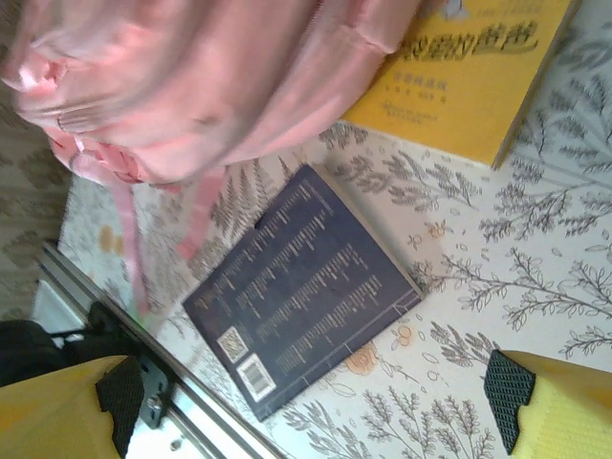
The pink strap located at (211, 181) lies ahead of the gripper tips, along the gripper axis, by 30 cm.
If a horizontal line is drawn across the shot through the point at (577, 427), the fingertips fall above it.
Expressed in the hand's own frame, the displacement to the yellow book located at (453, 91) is 9 cm to the right, 5 cm up and 17 cm forward.
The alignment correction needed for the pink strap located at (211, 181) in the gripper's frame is 10 cm to the left and 5 cm down.
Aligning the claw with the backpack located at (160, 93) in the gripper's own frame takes 9 cm to the left and 5 cm up.
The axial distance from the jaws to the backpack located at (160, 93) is 17 cm.
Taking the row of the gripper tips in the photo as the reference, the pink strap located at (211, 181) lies above it.
